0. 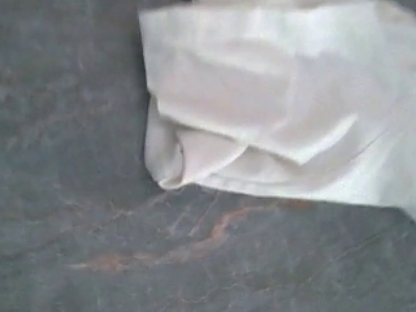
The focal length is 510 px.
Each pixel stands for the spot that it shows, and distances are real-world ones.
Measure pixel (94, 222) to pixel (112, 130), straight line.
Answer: About 6.1 cm
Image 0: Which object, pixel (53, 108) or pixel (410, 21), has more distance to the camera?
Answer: Pixel (410, 21)
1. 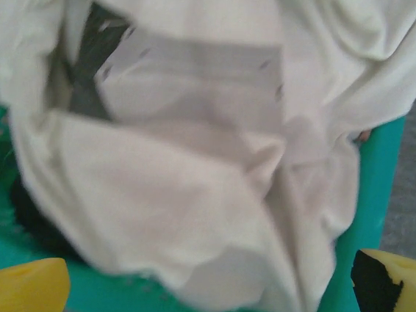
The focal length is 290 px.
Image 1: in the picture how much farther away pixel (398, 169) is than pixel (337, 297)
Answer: About 12.9 cm
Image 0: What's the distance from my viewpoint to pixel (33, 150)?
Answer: About 30.2 cm
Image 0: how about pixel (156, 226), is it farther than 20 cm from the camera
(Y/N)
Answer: Y
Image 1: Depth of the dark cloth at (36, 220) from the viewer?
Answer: About 16.2 cm
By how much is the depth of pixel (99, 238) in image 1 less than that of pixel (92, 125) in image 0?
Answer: 17.2 cm
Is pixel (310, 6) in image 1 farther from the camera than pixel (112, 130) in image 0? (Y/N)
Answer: N
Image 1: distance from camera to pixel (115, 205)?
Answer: About 14.1 cm
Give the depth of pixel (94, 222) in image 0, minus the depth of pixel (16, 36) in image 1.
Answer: 15.7 cm
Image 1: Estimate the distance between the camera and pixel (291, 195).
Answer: About 14.6 cm
